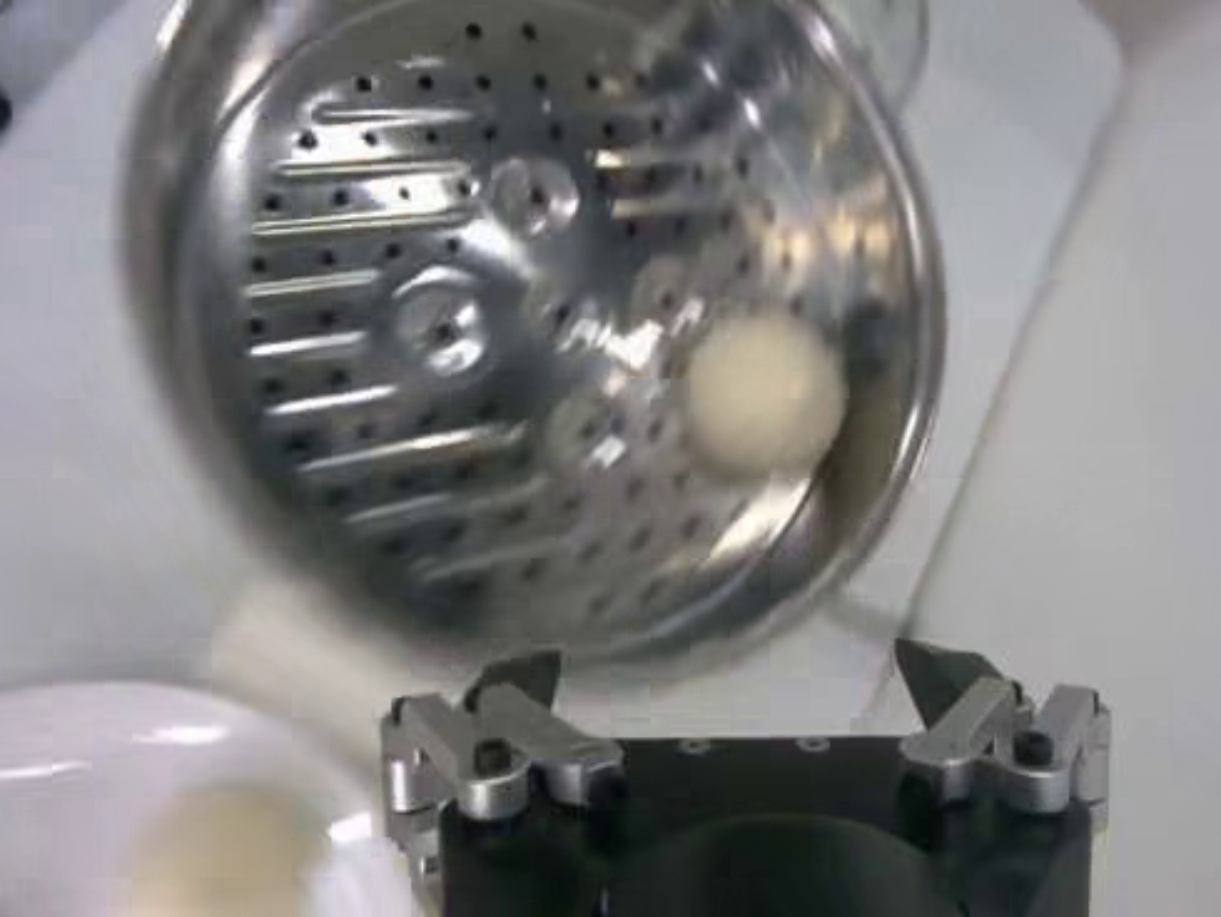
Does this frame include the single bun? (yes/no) Yes.
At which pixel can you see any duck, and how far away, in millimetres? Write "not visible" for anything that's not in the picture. not visible
